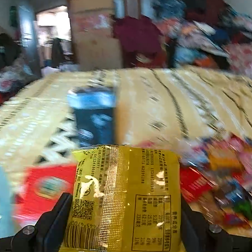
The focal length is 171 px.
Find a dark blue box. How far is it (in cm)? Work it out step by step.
Position in the image: (94, 114)
Edges: (75, 118), (114, 114)
Apparent span = sqrt((114 - 75)^2 + (118 - 114)^2) = 39 px
True span: about 8.4 cm
Distance from the camera = focal length * true span / apparent span = 171 * 8.4 / 39 = 36.8 cm
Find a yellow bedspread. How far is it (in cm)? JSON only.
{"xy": [180, 101], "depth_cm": 71.4}
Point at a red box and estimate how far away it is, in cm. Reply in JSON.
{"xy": [44, 186], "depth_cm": 16.9}
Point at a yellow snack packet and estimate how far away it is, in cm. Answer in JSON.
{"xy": [124, 200], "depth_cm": 9.5}
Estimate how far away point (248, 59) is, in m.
0.934
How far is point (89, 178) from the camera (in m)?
0.105
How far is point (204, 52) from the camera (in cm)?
127.9
